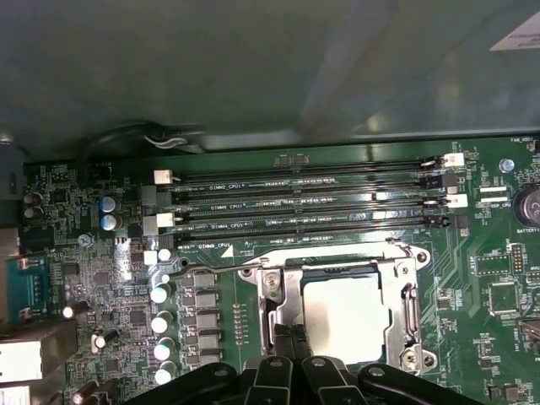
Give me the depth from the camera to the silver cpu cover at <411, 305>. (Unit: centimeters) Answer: 17.2 centimeters
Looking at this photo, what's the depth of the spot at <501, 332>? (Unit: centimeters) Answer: 18.1 centimeters
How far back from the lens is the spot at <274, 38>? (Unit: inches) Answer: 3.0 inches
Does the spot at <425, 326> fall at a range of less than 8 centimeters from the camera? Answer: No
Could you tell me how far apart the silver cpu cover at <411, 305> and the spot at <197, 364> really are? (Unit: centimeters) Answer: 11.5 centimeters
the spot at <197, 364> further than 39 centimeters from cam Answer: No
